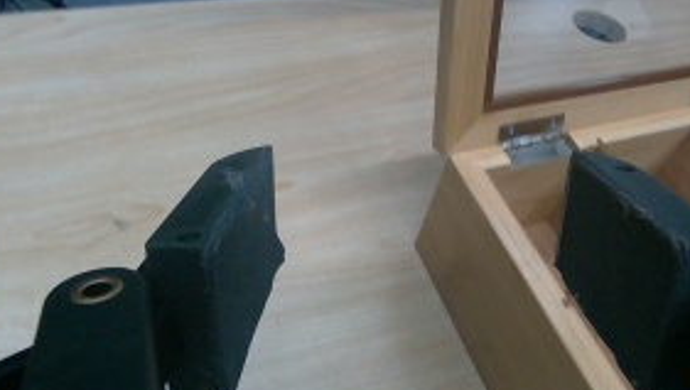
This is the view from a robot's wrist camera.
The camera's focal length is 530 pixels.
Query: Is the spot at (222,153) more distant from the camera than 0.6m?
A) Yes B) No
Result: B
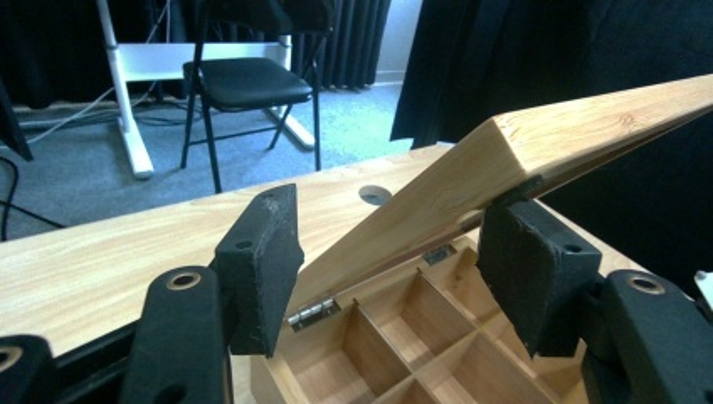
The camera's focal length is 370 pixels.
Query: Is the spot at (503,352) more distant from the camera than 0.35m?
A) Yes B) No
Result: B
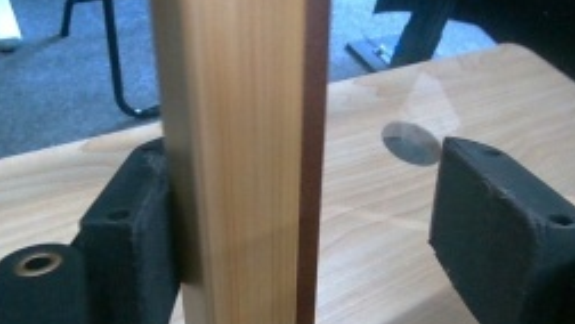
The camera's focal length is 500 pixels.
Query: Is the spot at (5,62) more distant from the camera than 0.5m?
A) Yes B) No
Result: A
